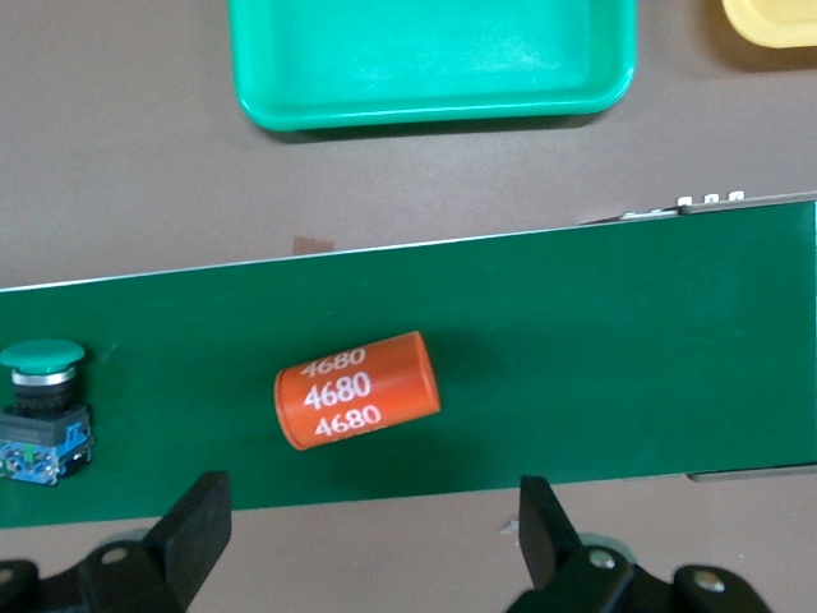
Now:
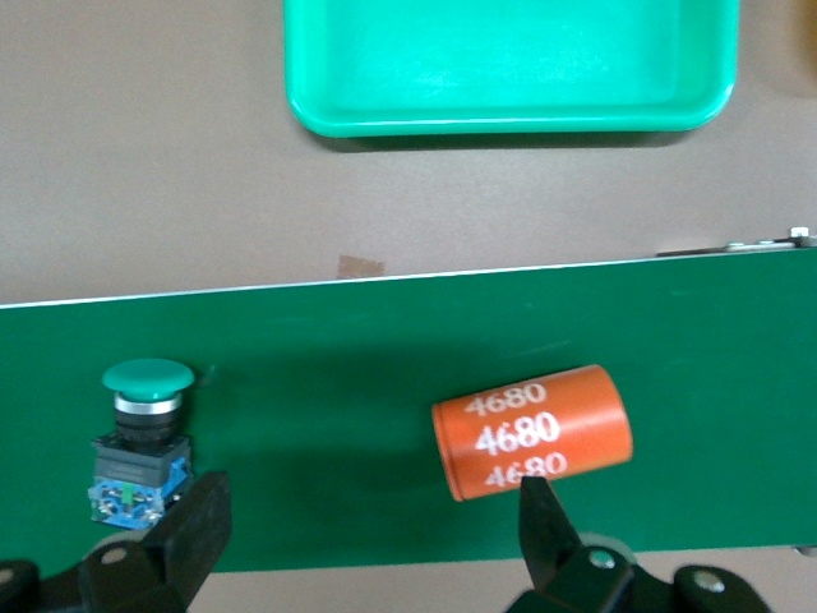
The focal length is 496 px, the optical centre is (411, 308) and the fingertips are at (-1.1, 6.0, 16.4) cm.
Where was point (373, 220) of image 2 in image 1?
[322, 204]
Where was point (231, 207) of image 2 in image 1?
[194, 197]
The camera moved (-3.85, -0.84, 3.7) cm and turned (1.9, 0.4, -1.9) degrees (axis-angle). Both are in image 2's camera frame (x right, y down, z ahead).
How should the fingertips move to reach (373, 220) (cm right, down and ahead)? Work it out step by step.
Same point in image 1: (322, 204)
Lens distortion: small
With the camera's turn undone = (322, 204) rotated by (-1.9, -0.4, 1.9) degrees = (322, 218)
Parallax in x = 322 - 373 = -51 px
Pixels from centre = 322 - 411 = -89 px
Depth = (focal length · move right - pixels from centre · move ahead) / parallax = (496 · (-3.85) - (-89) · 3.7) / (-51) = (-1909.6 - (-329.3)) / (-51) = -1580.3 / (-51) = 31.0 cm
Right of the camera = (x - centre x) · depth / focal length = (373 - 411) · 31.0 / 496 = -2.4 cm
Down from the camera = (y - centre y) · depth / focal length = (220 - 308) · 31.0 / 496 = -5.5 cm
From the fingertips = (right, down, depth) - fingertips = (-2.4, -5.5, 31.0) - (-1.1, 6.0, 16.4) = (-1.3, -11.5, 14.6) cm
Between the fingers? no
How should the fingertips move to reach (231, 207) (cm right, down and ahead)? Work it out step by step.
Same point in image 1: (194, 197)
Lens distortion: small
With the camera's turn undone = (194, 197) rotated by (-1.9, -0.4, 1.9) degrees = (195, 207)
Parallax in x = 195 - 231 = -36 px
Pixels from centre = 195 - 411 = -216 px
Depth = (focal length · move right - pixels from centre · move ahead) / parallax = (496 · (-3.85) - (-216) · 3.7) / (-36) = (-1909.6 - (-799.2)) / (-36) = -1110.4 / (-36) = 30.8 cm
Right of the camera = (x - centre x) · depth / focal length = (231 - 411) · 30.8 / 496 = -11.2 cm
Down from the camera = (y - centre y) · depth / focal length = (207 - 308) · 30.8 / 496 = -6.3 cm
From the fingertips = (right, down, depth) - fingertips = (-11.2, -6.3, 30.8) - (-1.1, 6.0, 16.4) = (-10.1, -12.3, 14.4) cm
Between the fingers? no
